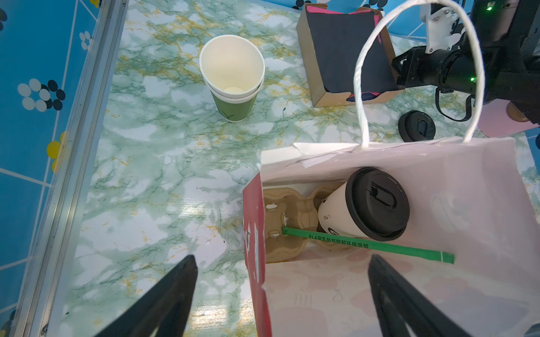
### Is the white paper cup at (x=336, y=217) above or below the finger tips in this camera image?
Above

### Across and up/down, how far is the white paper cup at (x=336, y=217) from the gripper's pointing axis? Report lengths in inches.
3.2 in right; 4.1 in down

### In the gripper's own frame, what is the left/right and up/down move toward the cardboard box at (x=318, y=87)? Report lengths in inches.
3.3 in right; 1.3 in up

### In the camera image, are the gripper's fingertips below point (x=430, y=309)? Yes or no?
No

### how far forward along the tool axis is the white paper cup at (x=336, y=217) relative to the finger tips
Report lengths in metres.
Roughly 0.143 m

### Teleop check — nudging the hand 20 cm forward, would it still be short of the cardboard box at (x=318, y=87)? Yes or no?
Yes

